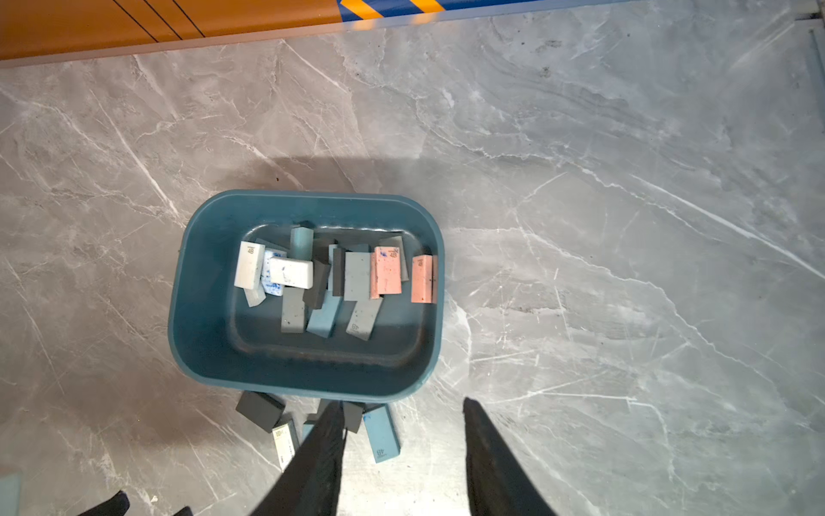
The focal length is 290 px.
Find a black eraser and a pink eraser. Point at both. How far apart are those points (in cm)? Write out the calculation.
Black eraser: at (262, 409), depth ≈ 29.7 cm
Pink eraser: at (388, 255), depth ≈ 29.1 cm
Offset across the image ≈ 19.7 cm
Depth offset = 29.7 - 29.1 = 0.6 cm
Distance = sqrt(offset across the image^2 + depth offset^2) = sqrt(19.7^2 + 0.6^2) = 19.7 cm
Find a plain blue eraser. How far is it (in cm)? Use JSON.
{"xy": [379, 427], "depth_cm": 28.4}
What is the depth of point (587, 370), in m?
0.283
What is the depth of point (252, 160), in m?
0.351
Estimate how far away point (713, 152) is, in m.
0.303
